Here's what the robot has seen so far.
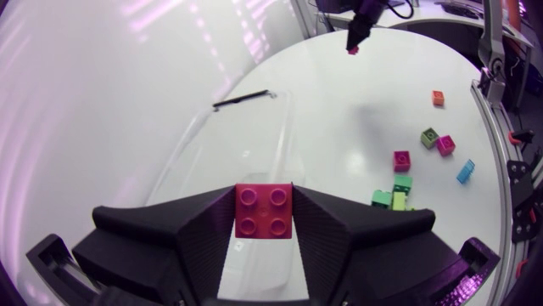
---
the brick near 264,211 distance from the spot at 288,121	14.5 cm
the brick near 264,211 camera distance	9.6 cm
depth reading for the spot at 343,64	59.4 cm
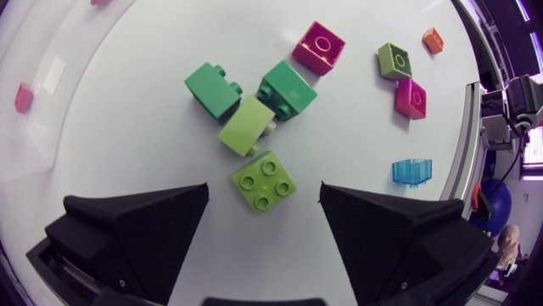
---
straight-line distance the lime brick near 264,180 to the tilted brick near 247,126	3.7 cm
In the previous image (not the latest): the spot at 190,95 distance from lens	64.2 cm
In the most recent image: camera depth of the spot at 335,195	8.8 cm
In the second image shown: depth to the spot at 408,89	14.3 cm
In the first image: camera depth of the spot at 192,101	65.1 cm
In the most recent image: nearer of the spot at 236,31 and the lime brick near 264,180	the lime brick near 264,180
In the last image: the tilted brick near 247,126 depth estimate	10.8 cm
